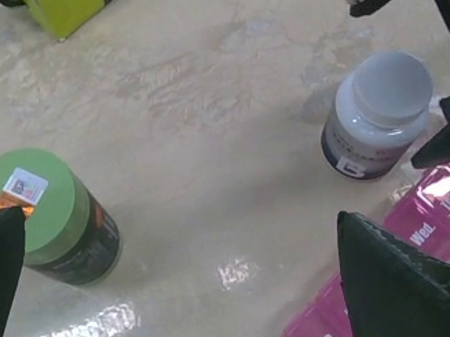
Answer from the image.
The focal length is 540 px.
> Left or right: which way does the small white-capped bottle located at (379,116) travel to reach the green-lidded bottle located at (72,237) in this shot?
1. left
2. right
1
> To get to the green-lidded bottle located at (72,237), does the small white-capped bottle located at (379,116) need to travel up or down in the frame?
1. down
2. up
1
> Moving the gripper 0.05 m ahead, are its fingertips carried past the small white-capped bottle located at (379,116)?
1. No
2. Yes
1
> After a forward step of 0.1 m, would the gripper's fingertips sit short of the green-lidded bottle located at (72,237)?
1. No
2. Yes
1
